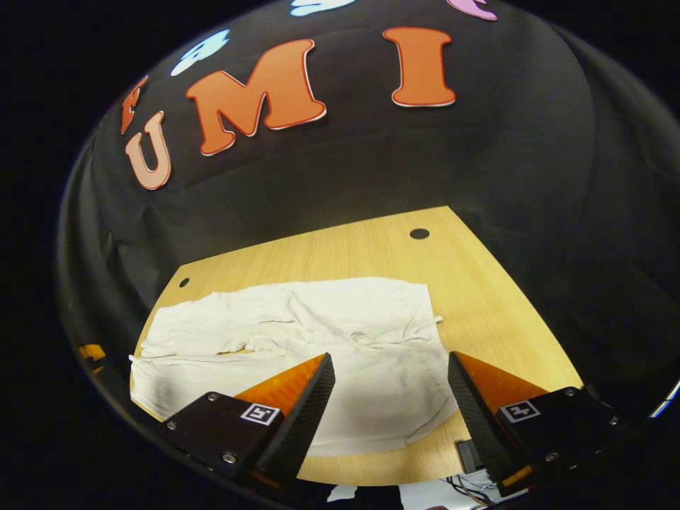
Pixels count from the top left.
Query: Is the spot at pixel column 426, row 119 less than 200mm out from the lens?
Result: No
Query: i need the depth for the spot at pixel column 488, row 348
Measure in millimeters.
Result: 276mm
Query: From where this photo was taken, how far away is the spot at pixel column 205, row 198 in millimeters?
Result: 591mm
Query: Estimate depth: the spot at pixel column 346, row 282. Measure in millimeters.
Result: 494mm
Query: Let me know the depth of the spot at pixel column 309, row 215. Measure in millimeters.
Result: 668mm
